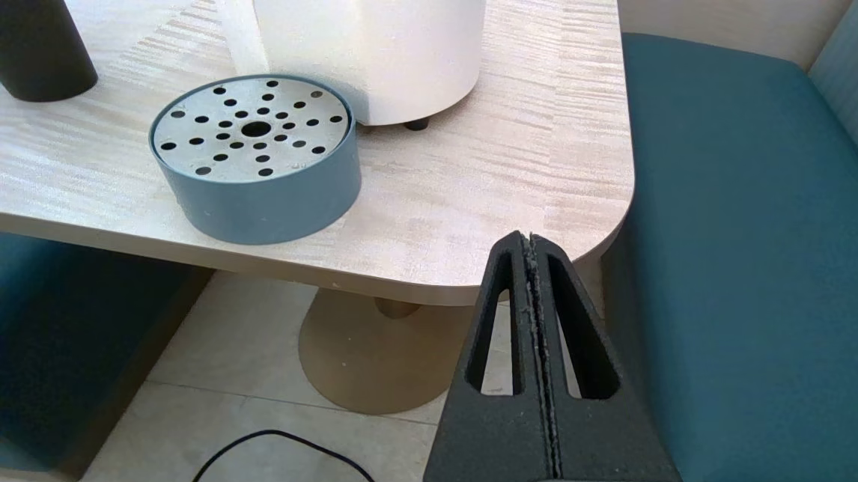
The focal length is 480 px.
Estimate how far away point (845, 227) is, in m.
0.794
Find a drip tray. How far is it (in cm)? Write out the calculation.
Location: (254, 157)
Edges: (164, 175), (355, 143)
Apparent size = √((355 - 164)² + (175 - 143)²) = 194 px
Physical size ≈ 10.7 cm
Distance = focal length · physical size / apparent size = 480 · 10.7 / 194 = 26.5 cm
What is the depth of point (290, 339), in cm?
109.3
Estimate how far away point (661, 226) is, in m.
0.773
